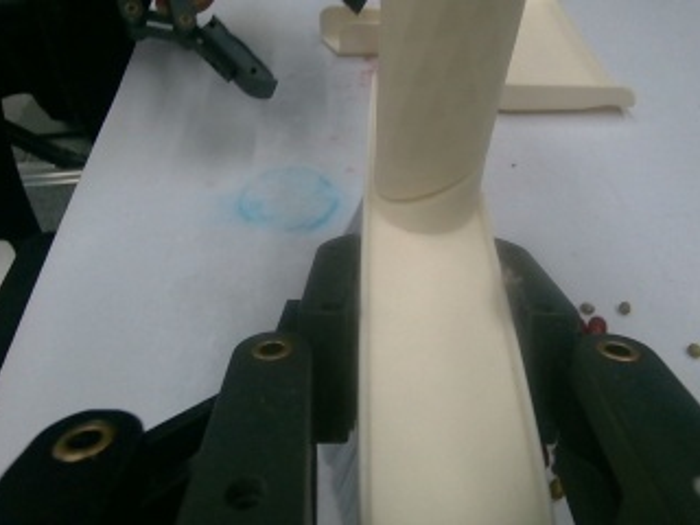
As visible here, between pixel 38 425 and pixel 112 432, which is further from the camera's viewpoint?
pixel 38 425

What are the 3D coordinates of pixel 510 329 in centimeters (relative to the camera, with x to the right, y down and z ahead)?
(2.8, 1.2, 8.2)

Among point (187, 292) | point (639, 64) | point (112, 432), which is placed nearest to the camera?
point (112, 432)

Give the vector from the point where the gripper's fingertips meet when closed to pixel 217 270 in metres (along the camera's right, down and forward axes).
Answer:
(-0.071, -0.003, 0.093)

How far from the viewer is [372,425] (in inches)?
2.86

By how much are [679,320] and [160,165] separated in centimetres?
25.0

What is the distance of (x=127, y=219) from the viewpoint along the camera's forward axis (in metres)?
0.227

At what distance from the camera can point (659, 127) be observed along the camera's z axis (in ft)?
0.859

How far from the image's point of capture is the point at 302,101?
0.288 metres

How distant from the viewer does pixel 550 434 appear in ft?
0.252

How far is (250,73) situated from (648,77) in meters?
0.255

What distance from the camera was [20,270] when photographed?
277 millimetres

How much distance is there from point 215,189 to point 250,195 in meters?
0.019

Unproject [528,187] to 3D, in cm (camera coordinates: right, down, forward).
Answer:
(8.9, -3.8, 23.2)

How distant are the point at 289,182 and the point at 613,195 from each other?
0.160m

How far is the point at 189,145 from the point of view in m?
0.264

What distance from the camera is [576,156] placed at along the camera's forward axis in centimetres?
24.6

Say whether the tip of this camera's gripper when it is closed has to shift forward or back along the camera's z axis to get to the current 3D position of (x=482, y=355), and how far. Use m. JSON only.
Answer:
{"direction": "back", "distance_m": 0.033}

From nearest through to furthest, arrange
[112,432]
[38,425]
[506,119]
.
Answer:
[112,432], [38,425], [506,119]

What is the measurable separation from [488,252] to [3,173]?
0.447 metres

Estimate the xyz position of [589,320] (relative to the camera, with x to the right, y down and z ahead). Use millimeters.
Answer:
(93, 22, 178)

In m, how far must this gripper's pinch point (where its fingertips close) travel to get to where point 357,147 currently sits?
0.160

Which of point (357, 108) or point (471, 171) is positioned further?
point (357, 108)

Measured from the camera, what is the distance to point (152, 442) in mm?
64

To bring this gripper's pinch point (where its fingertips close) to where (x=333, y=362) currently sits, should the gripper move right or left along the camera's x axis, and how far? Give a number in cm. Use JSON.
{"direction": "left", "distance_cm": 1.9}

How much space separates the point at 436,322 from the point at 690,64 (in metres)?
0.344
